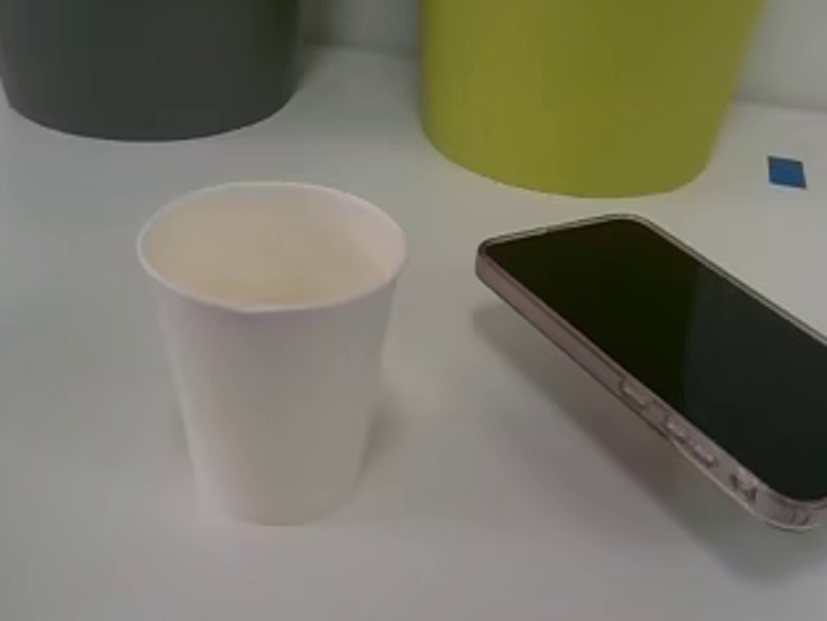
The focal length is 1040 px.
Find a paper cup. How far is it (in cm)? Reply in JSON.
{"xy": [273, 331], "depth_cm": 25.7}
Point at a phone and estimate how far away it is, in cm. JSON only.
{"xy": [772, 413], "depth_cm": 31.1}
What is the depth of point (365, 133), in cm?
55.7
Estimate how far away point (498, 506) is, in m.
0.324
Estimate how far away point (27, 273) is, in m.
0.414
